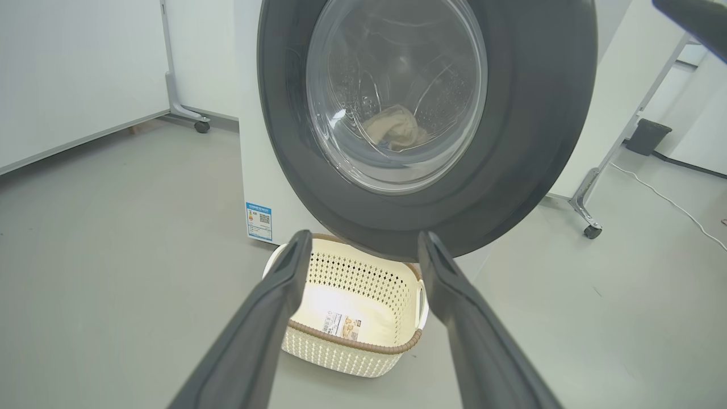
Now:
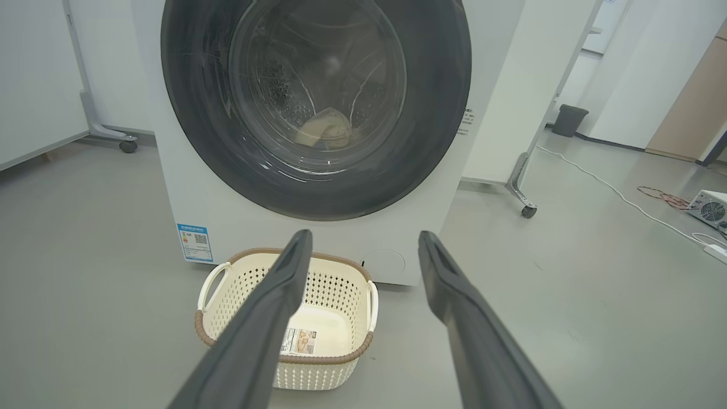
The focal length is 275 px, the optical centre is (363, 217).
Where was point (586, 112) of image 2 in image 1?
[669, 130]
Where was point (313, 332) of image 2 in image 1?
[358, 320]
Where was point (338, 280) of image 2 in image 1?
[388, 275]
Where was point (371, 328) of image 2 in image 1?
[420, 326]
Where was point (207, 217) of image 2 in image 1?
[271, 200]
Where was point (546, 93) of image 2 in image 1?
[630, 105]
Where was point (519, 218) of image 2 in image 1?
[580, 238]
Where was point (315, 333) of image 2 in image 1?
[360, 322]
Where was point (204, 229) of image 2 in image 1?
[269, 210]
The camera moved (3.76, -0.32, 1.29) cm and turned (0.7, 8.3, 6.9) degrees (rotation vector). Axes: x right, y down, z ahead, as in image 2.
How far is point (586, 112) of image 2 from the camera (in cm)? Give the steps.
In image 1: (669, 130)
Lens distortion: too large to triangulate
Estimated depth ≈ 322.8 cm
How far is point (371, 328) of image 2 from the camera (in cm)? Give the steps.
In image 1: (420, 326)
Lens distortion: small
With the camera's turn undone = (420, 326) rotated by (-0.7, -8.3, -6.9) degrees = (392, 322)
Shift in x = 392 - 371 = 21 px
Pixels from centre = 392 - 363 = 29 px
Depth = (focal length · move right - pixels from centre · move ahead) / shift = (275 · 3.76 - 29 · 1.29) / 21 = (1034 - 37.41) / 21 = 996.59 / 21 = 47.5 cm
